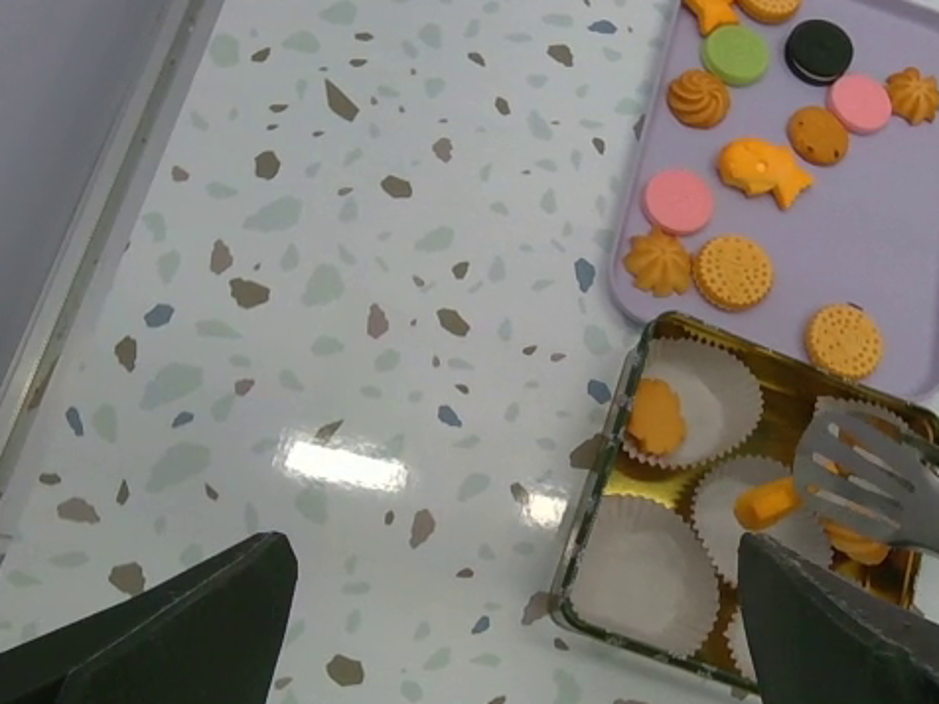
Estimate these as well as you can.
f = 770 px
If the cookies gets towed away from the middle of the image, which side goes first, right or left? Right
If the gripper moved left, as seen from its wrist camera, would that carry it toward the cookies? No
